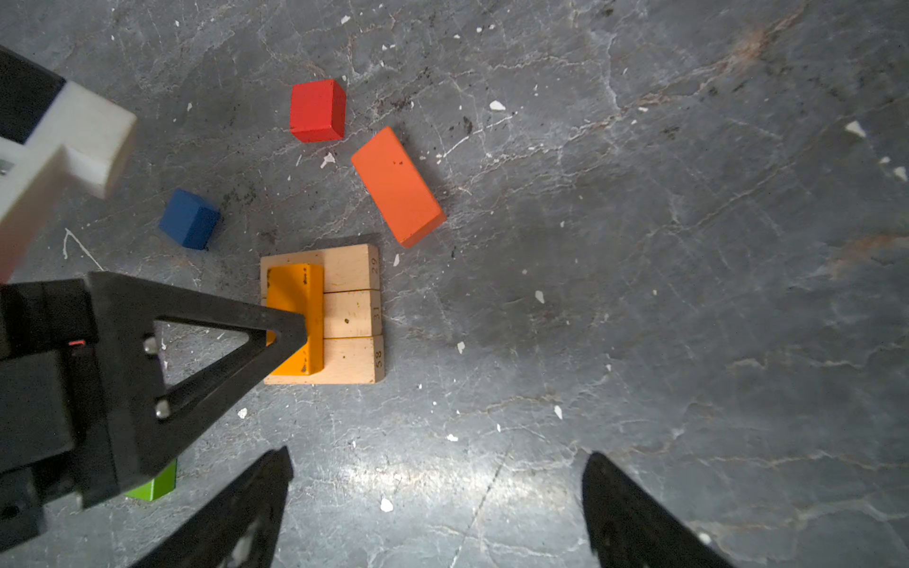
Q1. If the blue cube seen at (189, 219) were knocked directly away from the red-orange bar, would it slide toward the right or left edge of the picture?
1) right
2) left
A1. 2

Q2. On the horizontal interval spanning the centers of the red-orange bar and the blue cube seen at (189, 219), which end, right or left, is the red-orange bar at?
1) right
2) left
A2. 1

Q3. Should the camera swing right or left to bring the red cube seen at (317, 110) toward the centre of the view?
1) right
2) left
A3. 2

